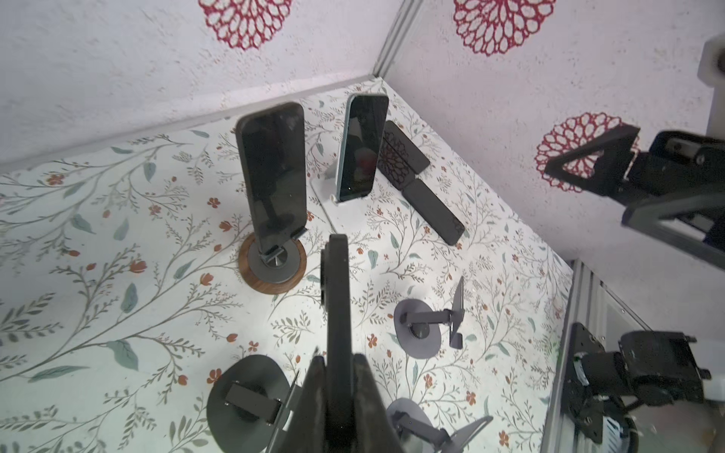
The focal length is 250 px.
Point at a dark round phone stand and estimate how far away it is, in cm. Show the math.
Location: (273, 276)
Endpoints: (237, 260), (305, 270)
Size in the image = √((305 − 237)² + (270 − 260)²) = 69 px
Real size ≈ 9.0 cm
Depth = focal length × real size ÷ size in the image = 250 × 9.0 ÷ 69 = 32.6 cm
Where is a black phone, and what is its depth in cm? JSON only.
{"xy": [270, 131], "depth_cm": 21.9}
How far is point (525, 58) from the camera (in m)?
0.572
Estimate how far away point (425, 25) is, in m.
0.669
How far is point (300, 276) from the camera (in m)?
0.356
